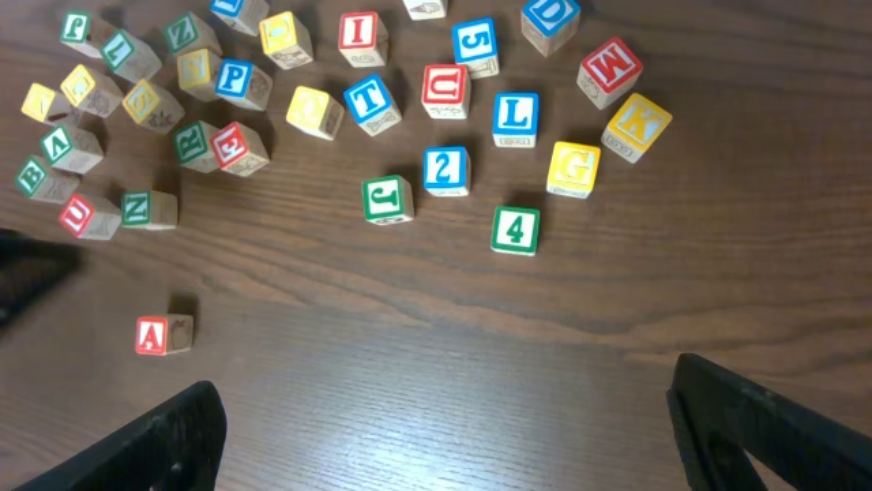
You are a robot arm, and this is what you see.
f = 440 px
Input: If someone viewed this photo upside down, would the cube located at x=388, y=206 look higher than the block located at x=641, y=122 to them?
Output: yes
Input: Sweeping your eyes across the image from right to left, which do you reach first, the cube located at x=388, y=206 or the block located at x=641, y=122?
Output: the block
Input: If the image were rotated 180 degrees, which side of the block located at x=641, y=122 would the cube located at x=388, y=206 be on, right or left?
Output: right
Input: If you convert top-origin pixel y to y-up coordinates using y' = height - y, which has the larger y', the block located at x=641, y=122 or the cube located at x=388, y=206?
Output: the block
